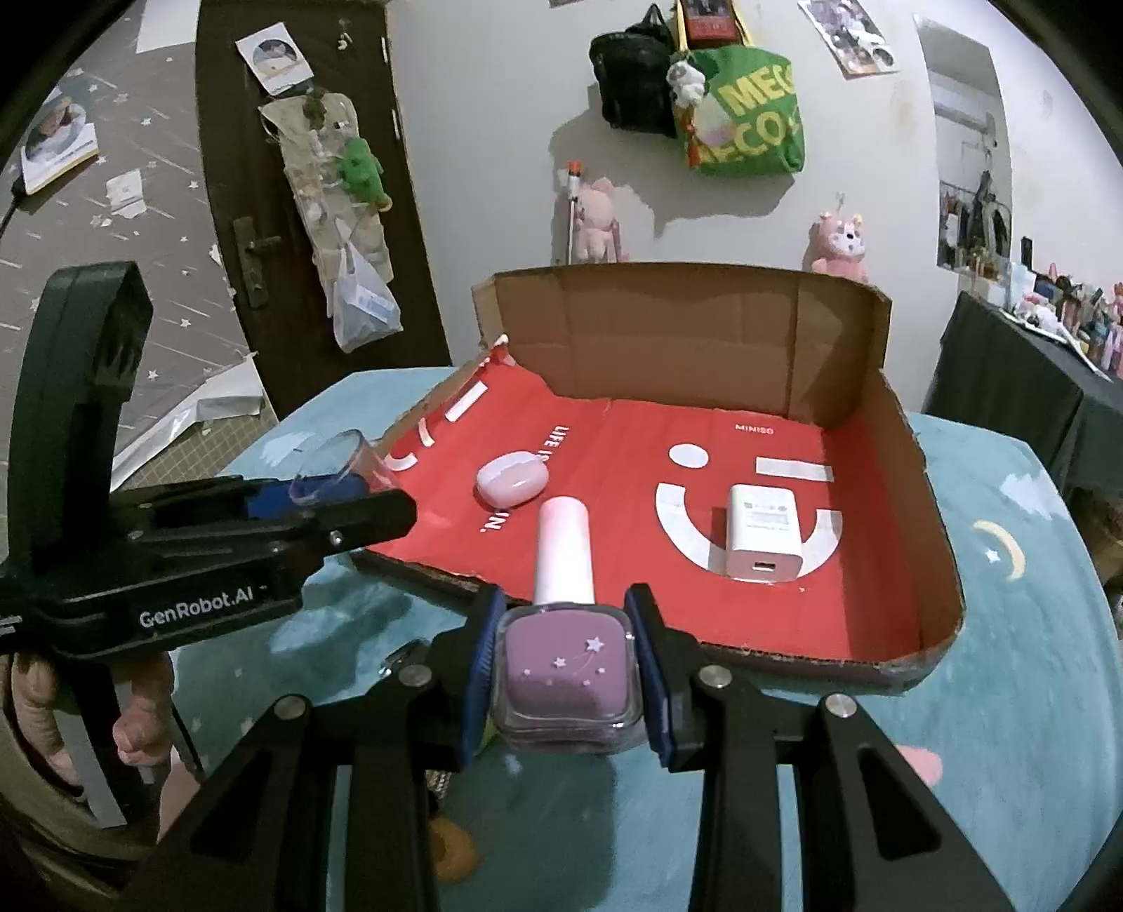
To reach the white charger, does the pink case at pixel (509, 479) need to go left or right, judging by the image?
right
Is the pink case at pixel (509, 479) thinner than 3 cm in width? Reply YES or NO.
NO
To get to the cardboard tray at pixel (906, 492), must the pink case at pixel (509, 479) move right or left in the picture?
right
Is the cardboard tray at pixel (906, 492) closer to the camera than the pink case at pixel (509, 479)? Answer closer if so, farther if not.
closer
